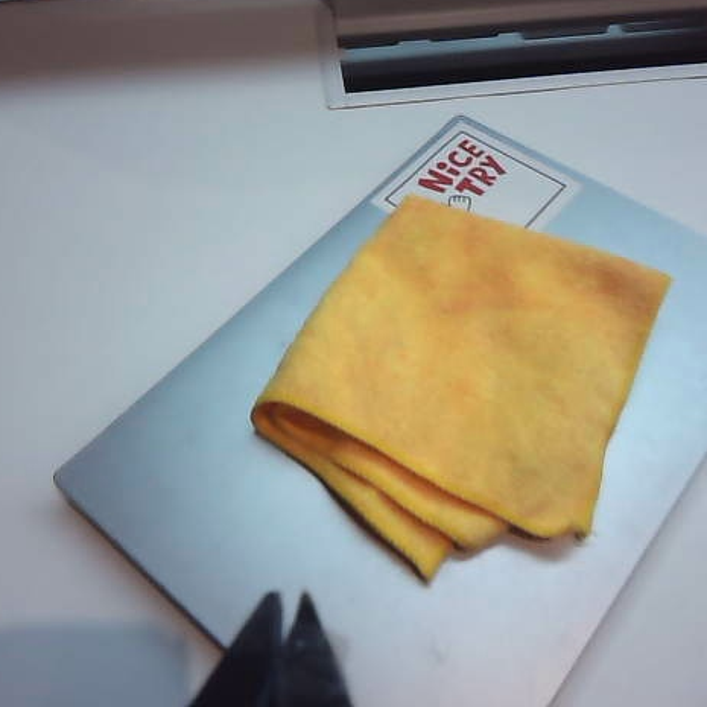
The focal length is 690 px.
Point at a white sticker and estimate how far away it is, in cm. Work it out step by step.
Location: (472, 171)
Opposite edges: (411, 165), (576, 183)
Span in pixels = √((576 − 411)² + (183 − 165)²) = 166 px
Physical span ≈ 9.8 cm
Distance = focal length × physical span ÷ span in pixels = 690 × 9.8 ÷ 166 = 40.7 cm
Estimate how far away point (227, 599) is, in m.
0.29
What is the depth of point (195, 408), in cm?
33.5
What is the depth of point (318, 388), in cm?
30.5
